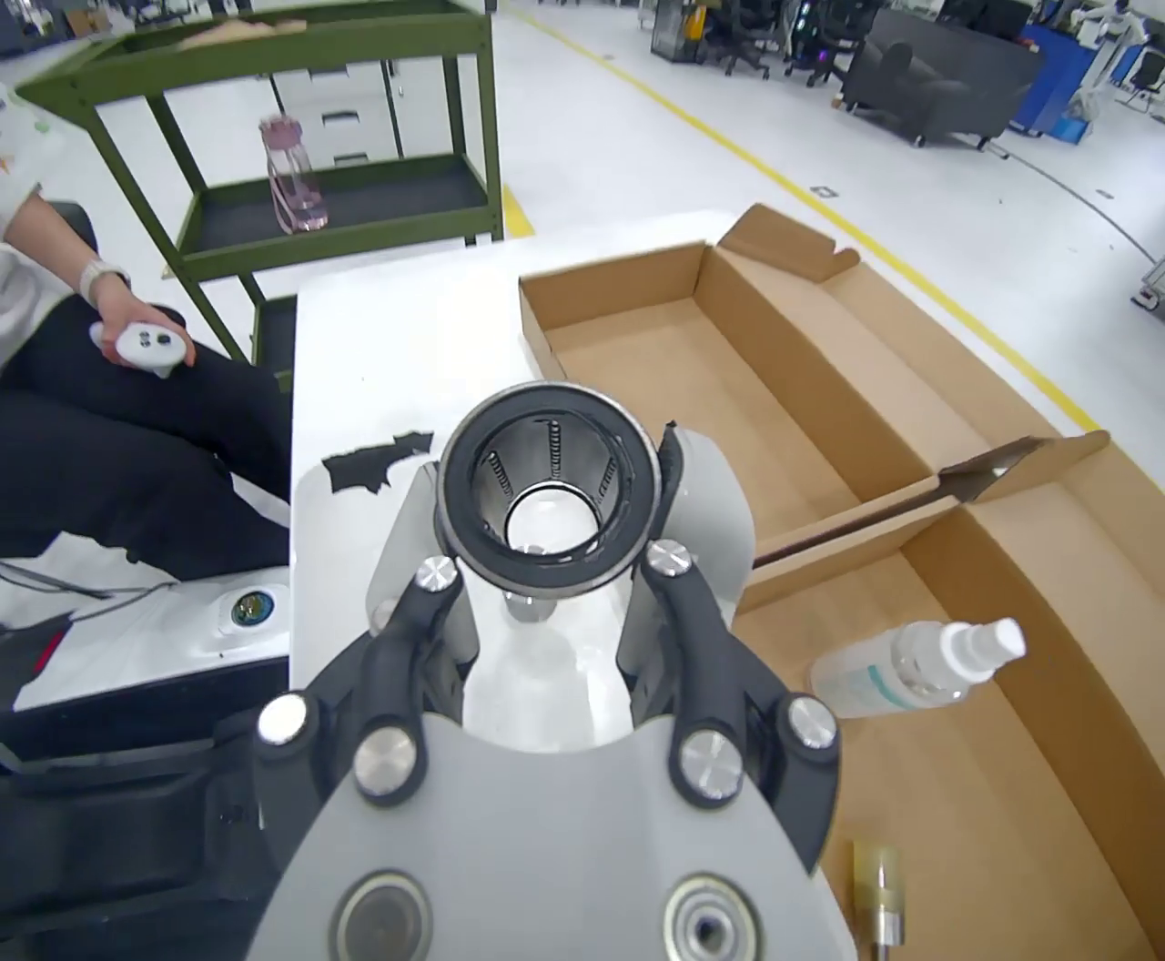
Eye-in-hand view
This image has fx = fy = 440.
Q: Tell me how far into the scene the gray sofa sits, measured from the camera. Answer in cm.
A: 228.0 cm.
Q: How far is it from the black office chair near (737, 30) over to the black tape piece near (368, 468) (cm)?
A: 478.0 cm.
